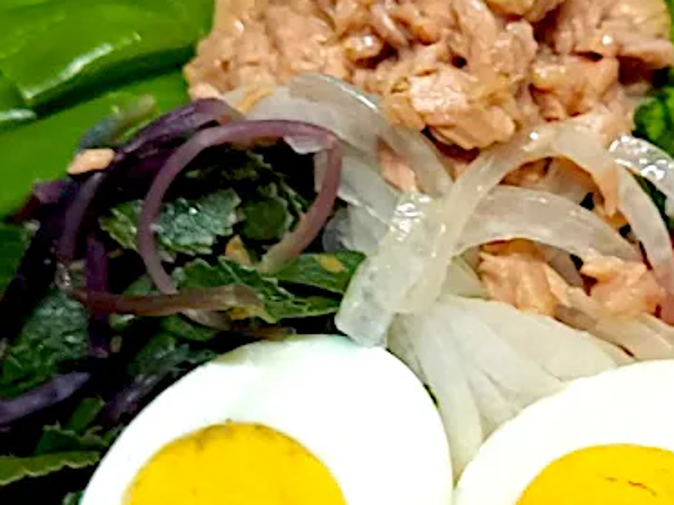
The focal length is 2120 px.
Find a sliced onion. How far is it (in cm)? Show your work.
Position in the image: (447, 227)
Opposite edges: (338, 326), (585, 129)
Span in pixels = sqrt((585 - 338)**2 + (326 - 129)**2) = 316 px
True span ~ 4.4 cm
Distance = focal length * true span / span in pixels = 2120 * 4.4 / 316 = 29.5 cm
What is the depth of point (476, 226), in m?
0.304
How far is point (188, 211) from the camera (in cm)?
29.6
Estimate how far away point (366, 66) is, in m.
0.313
